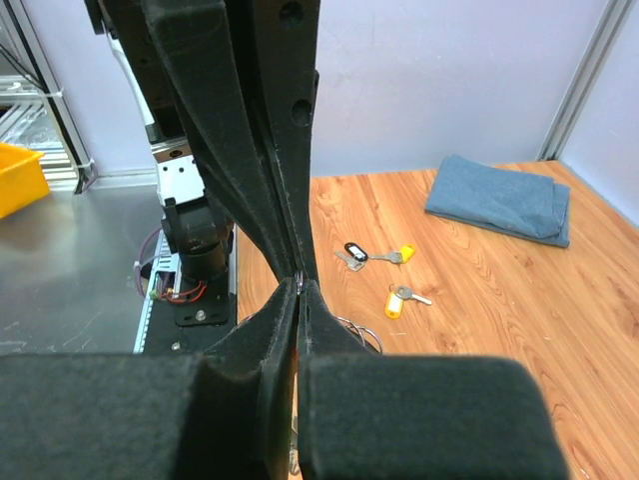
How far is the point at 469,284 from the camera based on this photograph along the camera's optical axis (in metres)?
0.589

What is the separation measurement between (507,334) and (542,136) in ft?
1.898

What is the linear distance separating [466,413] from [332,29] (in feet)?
2.453

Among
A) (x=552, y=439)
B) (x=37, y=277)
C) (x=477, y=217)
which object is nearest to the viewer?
(x=552, y=439)

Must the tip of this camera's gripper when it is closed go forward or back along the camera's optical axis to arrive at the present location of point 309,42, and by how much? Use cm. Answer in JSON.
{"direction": "back", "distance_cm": 2.6}

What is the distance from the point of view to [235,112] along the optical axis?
0.129m

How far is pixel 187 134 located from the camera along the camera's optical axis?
0.522 ft

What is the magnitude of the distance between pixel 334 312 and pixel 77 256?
0.420 metres

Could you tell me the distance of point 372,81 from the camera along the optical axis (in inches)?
29.41

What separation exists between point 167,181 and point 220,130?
0.364 m

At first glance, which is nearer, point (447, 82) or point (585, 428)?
point (585, 428)

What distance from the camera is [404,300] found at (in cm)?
56.3

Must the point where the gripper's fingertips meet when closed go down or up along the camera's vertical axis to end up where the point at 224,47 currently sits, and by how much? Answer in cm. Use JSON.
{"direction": "up", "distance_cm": 7.6}

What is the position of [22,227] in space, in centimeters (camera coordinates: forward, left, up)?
(66.2, 50.6, 1.7)

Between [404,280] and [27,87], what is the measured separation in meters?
1.148

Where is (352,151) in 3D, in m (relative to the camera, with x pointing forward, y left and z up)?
(0.842, -0.079, 0.186)

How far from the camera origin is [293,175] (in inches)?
5.80

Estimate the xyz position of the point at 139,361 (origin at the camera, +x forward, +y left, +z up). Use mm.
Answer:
(33, 15, -11)

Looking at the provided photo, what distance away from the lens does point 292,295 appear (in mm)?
124

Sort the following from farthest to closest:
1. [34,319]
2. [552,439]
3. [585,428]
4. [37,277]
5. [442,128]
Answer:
[442,128], [37,277], [34,319], [585,428], [552,439]

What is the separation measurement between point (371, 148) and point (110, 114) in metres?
0.520

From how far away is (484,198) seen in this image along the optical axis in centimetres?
72.5

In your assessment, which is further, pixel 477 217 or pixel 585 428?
pixel 477 217

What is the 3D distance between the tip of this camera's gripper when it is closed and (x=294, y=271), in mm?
14

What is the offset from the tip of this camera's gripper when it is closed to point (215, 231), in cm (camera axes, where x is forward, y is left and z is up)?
(34.5, 12.2, 2.7)

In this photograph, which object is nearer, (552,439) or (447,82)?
(552,439)

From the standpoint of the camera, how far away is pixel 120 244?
2.091 ft
